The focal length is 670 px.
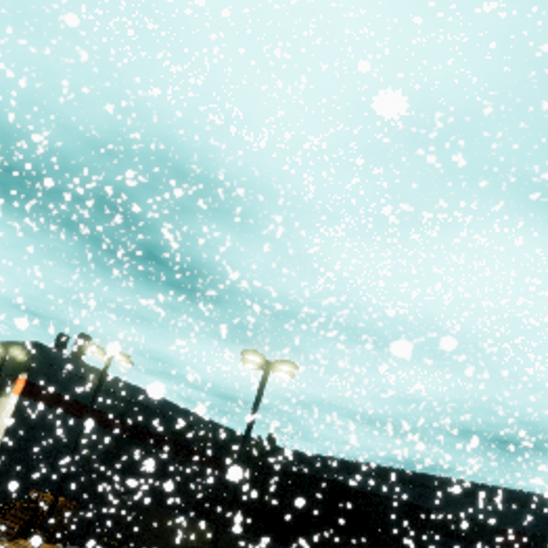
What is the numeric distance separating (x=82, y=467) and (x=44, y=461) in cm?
276

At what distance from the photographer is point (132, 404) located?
45.8 meters

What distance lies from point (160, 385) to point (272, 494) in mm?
34010

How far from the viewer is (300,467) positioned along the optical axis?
51.7 m

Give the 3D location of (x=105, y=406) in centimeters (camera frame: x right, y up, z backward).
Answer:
(-1138, -922, -4422)

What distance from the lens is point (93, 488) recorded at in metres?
43.1

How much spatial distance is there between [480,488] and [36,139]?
37.8 meters

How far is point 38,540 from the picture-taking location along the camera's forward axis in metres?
4.77

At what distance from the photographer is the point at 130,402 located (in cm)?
4567

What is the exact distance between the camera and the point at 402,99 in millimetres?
3332

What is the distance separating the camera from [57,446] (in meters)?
41.5

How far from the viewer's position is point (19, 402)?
3974cm

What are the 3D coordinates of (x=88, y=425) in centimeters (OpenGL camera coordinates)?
(-358, -300, -1262)

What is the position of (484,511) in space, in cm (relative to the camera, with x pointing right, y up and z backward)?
(1305, -1504, -4094)

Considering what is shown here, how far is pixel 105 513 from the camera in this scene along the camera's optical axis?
1718 inches
